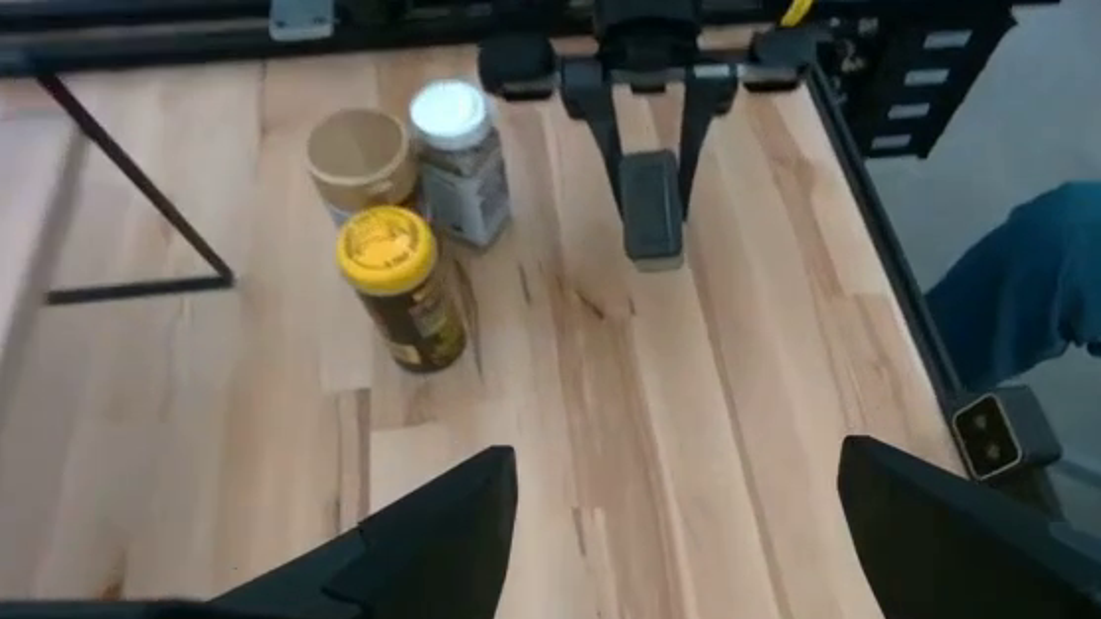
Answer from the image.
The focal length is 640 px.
1. To get to the yellow-lidded jar at <386, 248>, what vertical direction in the photo does the white-lidded jar at <451, 117> need to move in?
down
2. Does the yellow-lidded jar at <386, 248> measure wider than 6 cm? (yes/no)
no
